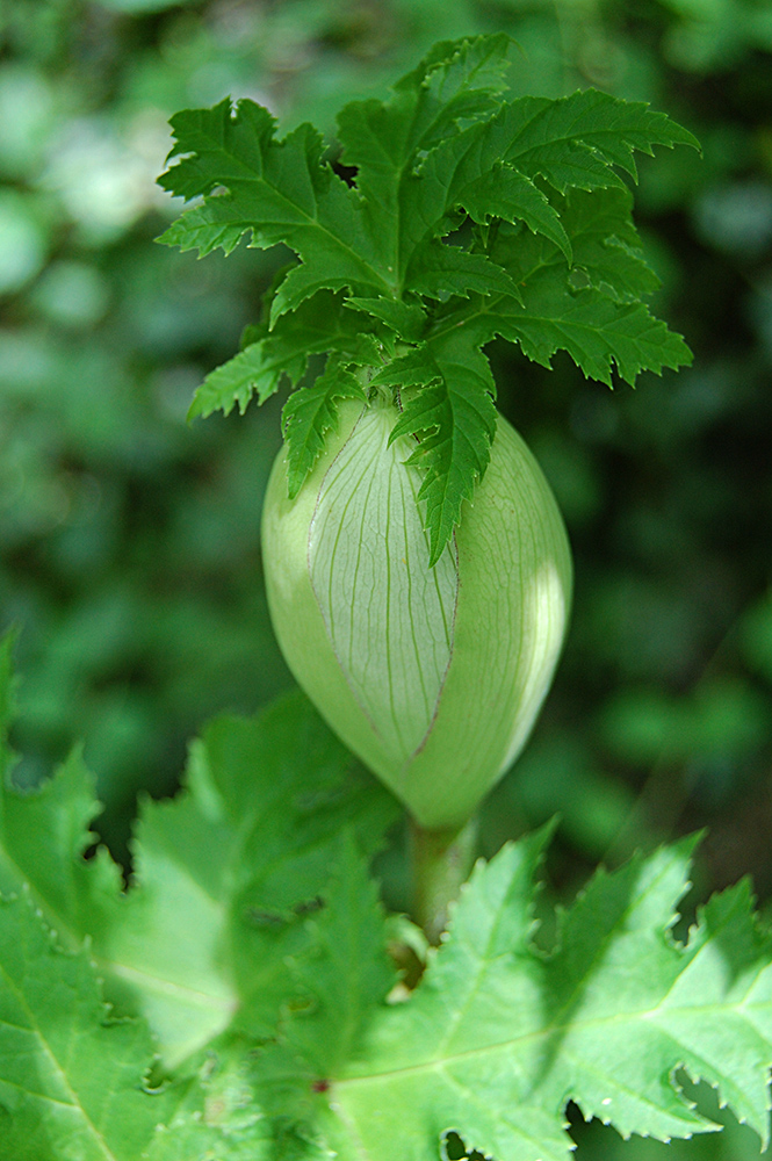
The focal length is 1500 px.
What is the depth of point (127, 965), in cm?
46.2
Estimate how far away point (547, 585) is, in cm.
38.8
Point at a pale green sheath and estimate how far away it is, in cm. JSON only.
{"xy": [412, 617], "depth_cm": 37.7}
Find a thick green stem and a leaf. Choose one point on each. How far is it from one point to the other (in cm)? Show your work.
Thick green stem: pixel (439, 872), depth ≈ 45.2 cm
Leaf: pixel (442, 244), depth ≈ 36.5 cm
Offset in the image plane ≈ 16.9 cm
Depth offset = 45.2 − 36.5 = 8.7 cm
Total distance = √(offset in the image plane² + depth offset²) = √(16.9² + 8.7²) = 19.0 cm
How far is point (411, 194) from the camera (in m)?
0.36
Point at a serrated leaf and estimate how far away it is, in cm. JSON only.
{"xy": [235, 872], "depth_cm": 47.8}
